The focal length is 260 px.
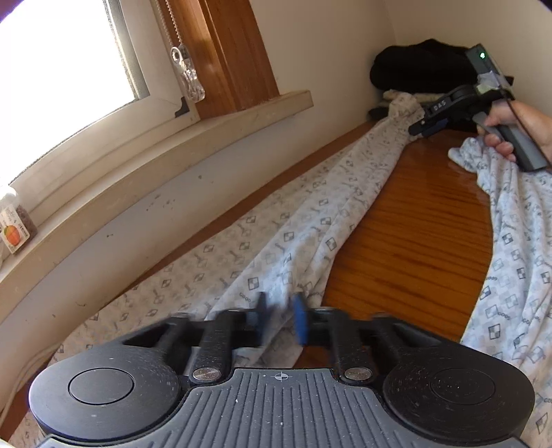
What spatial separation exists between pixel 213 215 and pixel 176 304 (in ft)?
0.48

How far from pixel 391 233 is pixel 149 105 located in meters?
0.35

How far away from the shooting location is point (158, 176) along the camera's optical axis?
0.733 feet

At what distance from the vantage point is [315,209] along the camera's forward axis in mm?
249

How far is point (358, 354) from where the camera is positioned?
0.211 ft

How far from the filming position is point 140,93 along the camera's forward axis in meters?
0.30

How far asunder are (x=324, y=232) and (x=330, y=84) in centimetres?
32.2

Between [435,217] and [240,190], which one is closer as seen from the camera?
[435,217]

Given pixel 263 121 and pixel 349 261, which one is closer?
pixel 349 261

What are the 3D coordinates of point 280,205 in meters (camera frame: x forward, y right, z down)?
(0.282, -0.001, -0.034)

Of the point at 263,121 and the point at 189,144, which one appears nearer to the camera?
the point at 189,144

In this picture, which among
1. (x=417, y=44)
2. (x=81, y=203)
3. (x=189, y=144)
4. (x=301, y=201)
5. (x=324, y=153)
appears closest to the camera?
(x=81, y=203)

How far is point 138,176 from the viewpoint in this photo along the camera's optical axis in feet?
0.68

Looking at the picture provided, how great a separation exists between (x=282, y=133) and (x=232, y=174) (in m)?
0.10

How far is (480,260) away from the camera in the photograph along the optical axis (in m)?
0.16

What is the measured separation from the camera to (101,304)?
0.779 ft

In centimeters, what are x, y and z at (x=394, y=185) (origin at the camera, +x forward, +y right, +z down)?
(27.4, 12.9, -5.9)

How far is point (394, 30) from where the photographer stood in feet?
1.76

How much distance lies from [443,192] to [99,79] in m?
0.48

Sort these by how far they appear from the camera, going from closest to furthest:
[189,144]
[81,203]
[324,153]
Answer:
[81,203], [189,144], [324,153]

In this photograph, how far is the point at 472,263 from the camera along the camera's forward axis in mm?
161

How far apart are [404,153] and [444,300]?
0.852ft

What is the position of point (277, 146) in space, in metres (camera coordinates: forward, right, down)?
(0.358, -0.006, -0.130)
